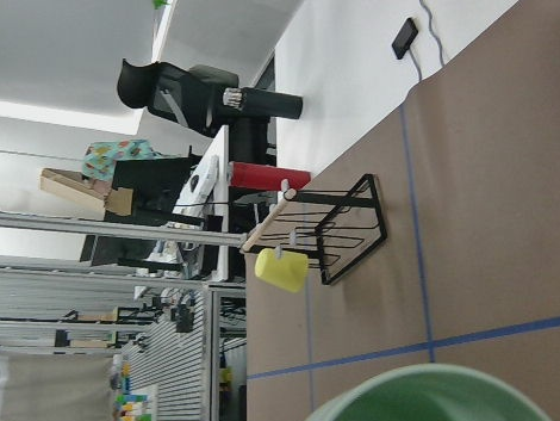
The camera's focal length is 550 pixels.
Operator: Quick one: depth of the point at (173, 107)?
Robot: 320.5 cm
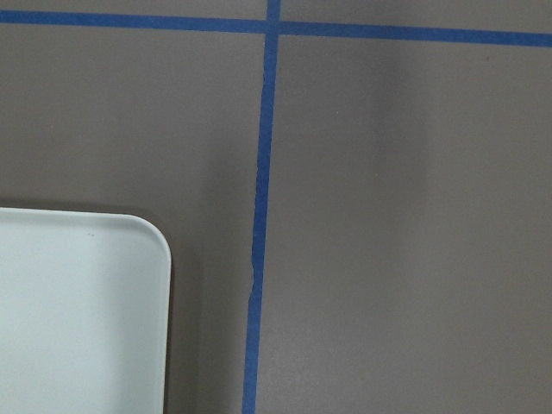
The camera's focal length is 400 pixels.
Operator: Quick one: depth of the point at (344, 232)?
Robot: 30.4 cm
